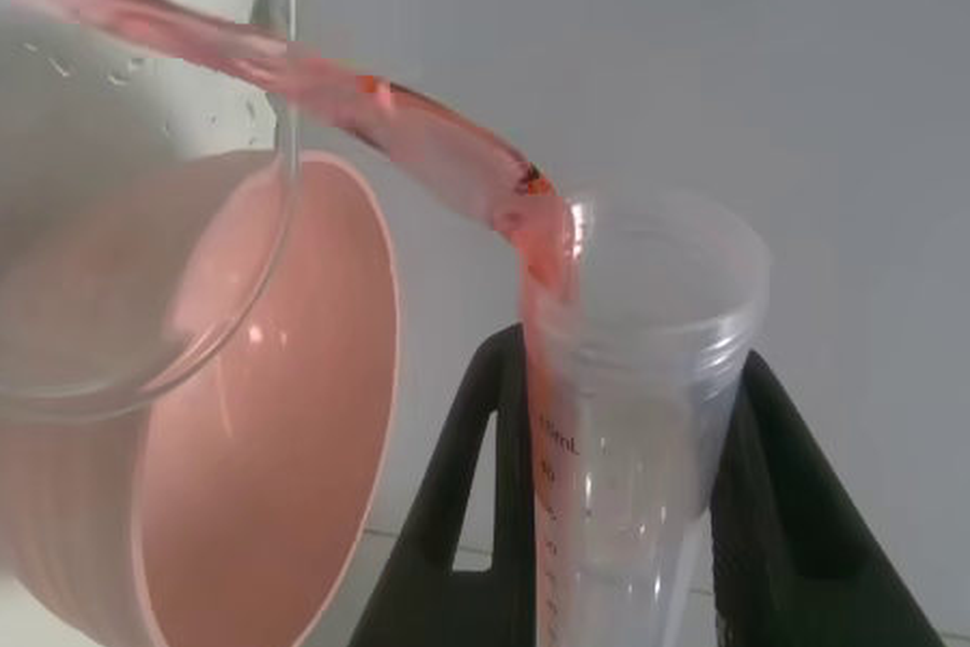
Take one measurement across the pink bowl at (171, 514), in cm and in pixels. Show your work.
True size ≈ 13.9 cm
Edge pixels: (46, 604), (397, 327)
Size in the image = sqrt((397 - 46)^2 + (604 - 327)^2) = 447 px
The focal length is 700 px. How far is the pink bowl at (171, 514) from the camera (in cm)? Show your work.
Depth = focal length * true size / size in the image = 700 * 13.9 / 447 = 21.8 cm
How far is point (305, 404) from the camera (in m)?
0.259
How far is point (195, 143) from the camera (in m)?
0.242
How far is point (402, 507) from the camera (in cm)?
39.6
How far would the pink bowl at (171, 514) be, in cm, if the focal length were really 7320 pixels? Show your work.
Depth = focal length * true size / size in the image = 7320 * 13.9 / 447 = 227.6 cm
